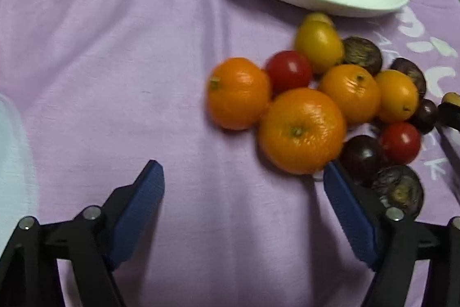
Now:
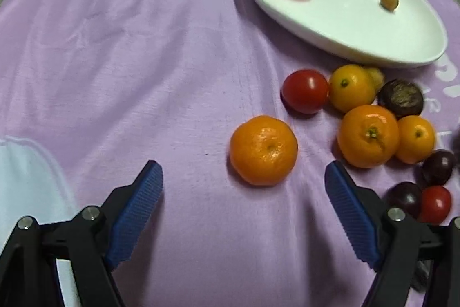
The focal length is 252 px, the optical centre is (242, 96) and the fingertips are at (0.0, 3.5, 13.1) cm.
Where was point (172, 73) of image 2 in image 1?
[121, 21]
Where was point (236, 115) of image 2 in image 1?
[178, 57]
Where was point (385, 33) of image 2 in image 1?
out of view
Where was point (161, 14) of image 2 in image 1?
out of view
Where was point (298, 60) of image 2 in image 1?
[248, 9]
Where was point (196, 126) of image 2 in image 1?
[139, 67]
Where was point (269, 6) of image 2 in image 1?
out of view
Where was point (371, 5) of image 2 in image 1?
out of view
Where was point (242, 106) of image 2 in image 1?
[185, 48]
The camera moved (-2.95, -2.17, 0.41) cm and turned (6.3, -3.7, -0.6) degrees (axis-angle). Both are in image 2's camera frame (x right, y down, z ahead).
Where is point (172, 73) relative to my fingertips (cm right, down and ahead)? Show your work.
In image 1: (121, 21)
Lens distortion: too large to triangulate
Depth by eye ≈ 18.1 cm
Right of the camera ≈ -5.2 cm
Down from the camera ≈ -1.7 cm
Offset = (right, down, depth) − fingertips = (-5.2, -1.7, 18.1) − (0.0, 3.5, 13.1) = (-5.2, -5.2, 5.0) cm
Between the fingers? no
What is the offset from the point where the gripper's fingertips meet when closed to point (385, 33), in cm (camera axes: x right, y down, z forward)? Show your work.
In image 1: out of view, so can't triangulate
Depth by eye ≈ 24.2 cm
Right of the camera ≈ 15.9 cm
Down from the camera ≈ -7.0 cm
Offset = (right, down, depth) − fingertips = (15.9, -7.0, 24.2) − (0.0, 3.5, 13.1) = (15.9, -10.5, 11.1) cm
Between the fingers? no
